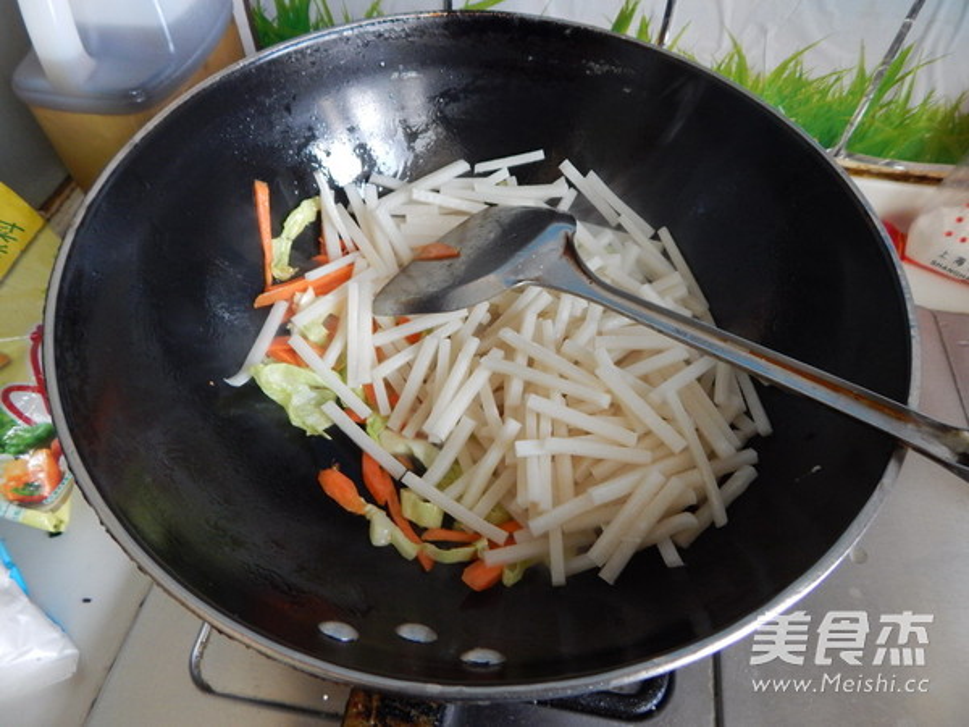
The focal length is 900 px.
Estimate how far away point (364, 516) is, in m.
0.380
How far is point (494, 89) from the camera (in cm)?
44.1
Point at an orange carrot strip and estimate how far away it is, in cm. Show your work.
Pixel: (393, 503)
Endpoints: (364, 453), (430, 569)
Span in pixels = sqrt((430 - 364)^2 + (569 - 453)^2) = 133 px
Physical span ≈ 5.8 cm
Distance from the camera = focal length * physical span / span in pixels = 900 * 5.8 / 133 = 39.2 cm
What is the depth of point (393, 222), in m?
0.443
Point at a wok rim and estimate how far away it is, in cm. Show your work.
Pixel: (404, 684)
Endpoints: (49, 367), (876, 503)
Span in pixels = sqrt((876 - 49)^2 + (503 - 367)^2) = 838 px
Physical span ≈ 27.0 cm
Distance from the camera = focal length * physical span / span in pixels = 900 * 27.0 / 838 = 29.0 cm
